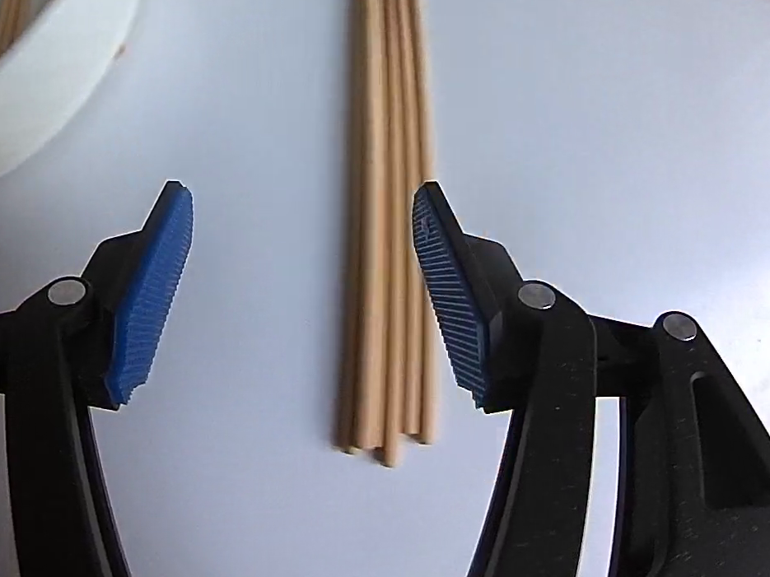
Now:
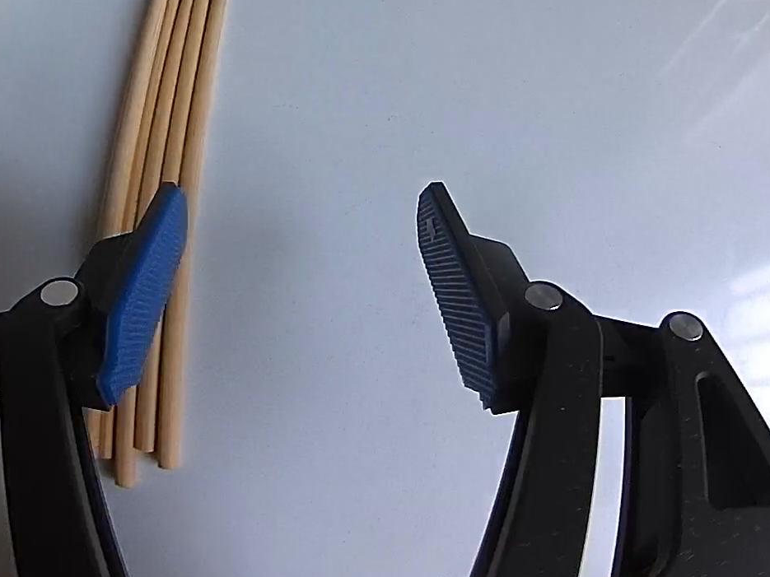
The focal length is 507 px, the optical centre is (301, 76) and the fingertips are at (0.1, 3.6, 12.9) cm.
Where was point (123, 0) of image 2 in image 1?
[328, 53]
